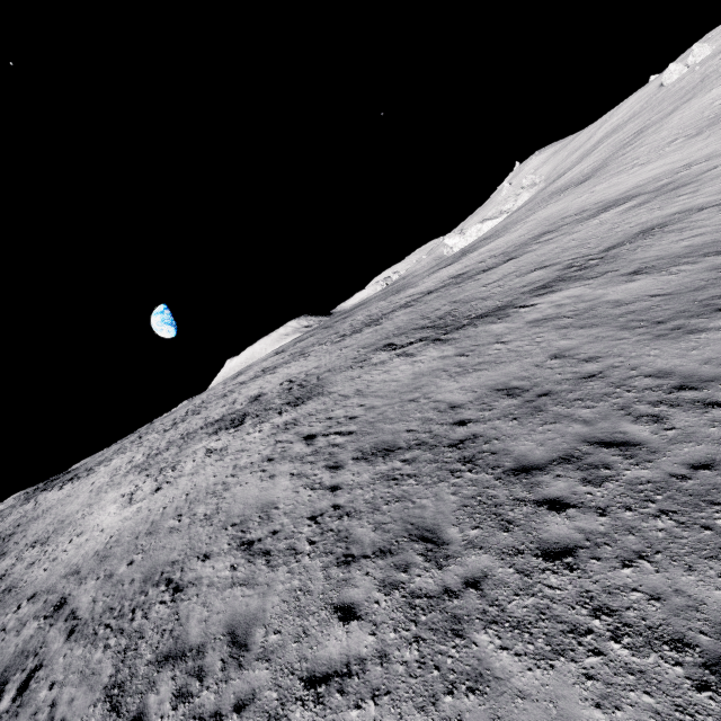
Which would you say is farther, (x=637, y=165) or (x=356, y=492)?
(x=637, y=165)

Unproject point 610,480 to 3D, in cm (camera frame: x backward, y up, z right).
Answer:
(-636, -212, 440)

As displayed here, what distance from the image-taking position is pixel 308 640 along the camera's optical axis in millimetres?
6184

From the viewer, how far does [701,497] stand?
5.36m

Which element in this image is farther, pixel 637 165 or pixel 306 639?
pixel 637 165

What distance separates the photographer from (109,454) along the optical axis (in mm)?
56344

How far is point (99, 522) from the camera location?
68.7 ft

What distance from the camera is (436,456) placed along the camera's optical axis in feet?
31.0

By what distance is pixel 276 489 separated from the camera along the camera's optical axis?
1208 cm

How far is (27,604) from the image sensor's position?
14.4 metres

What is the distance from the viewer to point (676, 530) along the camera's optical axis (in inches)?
201

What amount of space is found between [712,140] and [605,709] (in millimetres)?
44227

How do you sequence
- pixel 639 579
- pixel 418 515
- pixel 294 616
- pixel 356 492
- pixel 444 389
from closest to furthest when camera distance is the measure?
1. pixel 639 579
2. pixel 294 616
3. pixel 418 515
4. pixel 356 492
5. pixel 444 389

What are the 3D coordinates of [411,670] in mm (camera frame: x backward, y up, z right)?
(-4965, -4274, 706)

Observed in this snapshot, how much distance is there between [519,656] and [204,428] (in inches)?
1216

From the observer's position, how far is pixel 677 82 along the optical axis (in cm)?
5978

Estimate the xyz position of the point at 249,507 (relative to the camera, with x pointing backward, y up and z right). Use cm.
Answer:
(-1182, -482, -364)

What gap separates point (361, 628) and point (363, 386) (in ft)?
41.2

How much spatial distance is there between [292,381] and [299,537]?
21.0 meters

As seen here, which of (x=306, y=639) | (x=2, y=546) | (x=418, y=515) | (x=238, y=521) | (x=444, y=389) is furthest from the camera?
(x=2, y=546)

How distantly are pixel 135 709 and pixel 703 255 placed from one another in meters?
21.3

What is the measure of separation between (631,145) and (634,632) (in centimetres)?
6064

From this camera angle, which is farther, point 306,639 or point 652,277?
point 652,277
